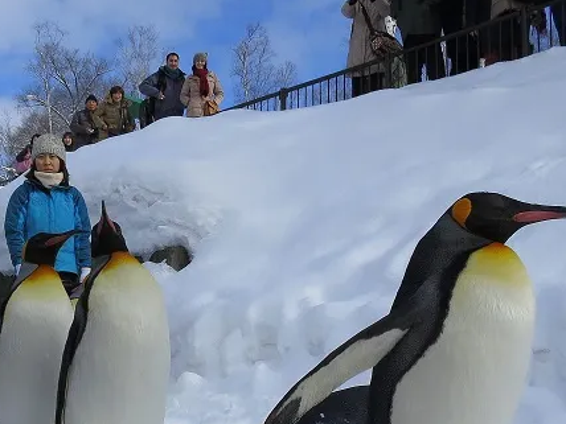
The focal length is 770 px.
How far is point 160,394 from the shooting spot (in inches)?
93.2

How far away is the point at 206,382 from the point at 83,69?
1053 inches

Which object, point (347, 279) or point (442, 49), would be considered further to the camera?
point (442, 49)

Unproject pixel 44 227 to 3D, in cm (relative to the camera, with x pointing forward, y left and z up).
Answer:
(361, 114, -8)

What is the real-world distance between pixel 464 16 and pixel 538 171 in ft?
11.1

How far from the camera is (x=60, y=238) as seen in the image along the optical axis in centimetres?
254

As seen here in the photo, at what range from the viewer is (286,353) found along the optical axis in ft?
12.9

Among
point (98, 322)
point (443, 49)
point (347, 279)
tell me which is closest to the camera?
point (98, 322)

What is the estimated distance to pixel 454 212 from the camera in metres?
1.89

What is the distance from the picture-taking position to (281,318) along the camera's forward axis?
160 inches

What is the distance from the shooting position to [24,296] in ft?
8.15

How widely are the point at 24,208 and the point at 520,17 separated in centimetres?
484

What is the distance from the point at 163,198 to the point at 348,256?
187 centimetres

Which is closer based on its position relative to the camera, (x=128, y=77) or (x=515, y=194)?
(x=515, y=194)

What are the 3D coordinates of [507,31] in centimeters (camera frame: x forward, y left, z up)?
(709, -199, 162)

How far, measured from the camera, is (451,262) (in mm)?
1829

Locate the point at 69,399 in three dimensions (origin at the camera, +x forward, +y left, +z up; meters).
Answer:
(2.27, 0.64, -0.57)

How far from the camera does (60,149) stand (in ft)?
12.1

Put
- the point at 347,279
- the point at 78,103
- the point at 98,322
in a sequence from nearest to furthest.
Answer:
the point at 98,322
the point at 347,279
the point at 78,103

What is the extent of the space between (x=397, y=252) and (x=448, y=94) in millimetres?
2379

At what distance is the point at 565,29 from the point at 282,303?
3.97 meters

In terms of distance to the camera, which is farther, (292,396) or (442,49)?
(442,49)

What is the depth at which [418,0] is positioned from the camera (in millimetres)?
7339
